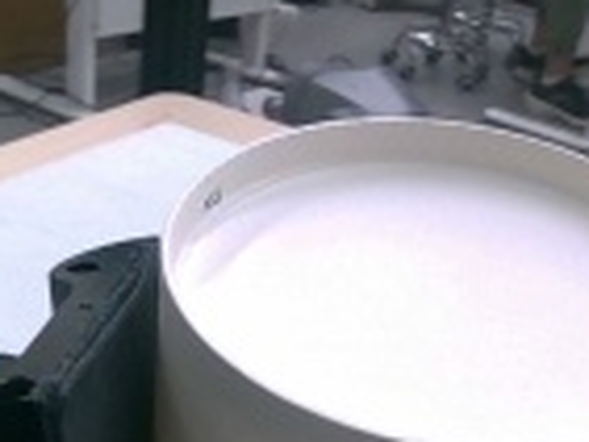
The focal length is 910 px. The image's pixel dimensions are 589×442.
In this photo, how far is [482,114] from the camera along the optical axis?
289.7cm

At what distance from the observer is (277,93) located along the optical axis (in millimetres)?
2728

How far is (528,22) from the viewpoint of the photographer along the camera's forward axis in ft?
12.779

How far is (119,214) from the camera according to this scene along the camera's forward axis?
53.5 cm

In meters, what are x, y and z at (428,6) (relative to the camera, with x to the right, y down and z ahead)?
(0.660, -1.046, 4.515)

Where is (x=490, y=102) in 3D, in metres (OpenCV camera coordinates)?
(0.668, -0.400, 3.091)

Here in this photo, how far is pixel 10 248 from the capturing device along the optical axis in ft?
1.575

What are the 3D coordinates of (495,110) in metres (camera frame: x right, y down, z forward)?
(0.667, -0.363, 3.021)

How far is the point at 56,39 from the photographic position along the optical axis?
283.8cm

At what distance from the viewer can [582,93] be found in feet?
10.308

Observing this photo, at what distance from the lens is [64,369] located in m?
0.077

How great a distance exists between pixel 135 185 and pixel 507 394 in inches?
20.09

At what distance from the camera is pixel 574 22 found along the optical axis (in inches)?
120.63

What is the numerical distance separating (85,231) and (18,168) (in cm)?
10.1
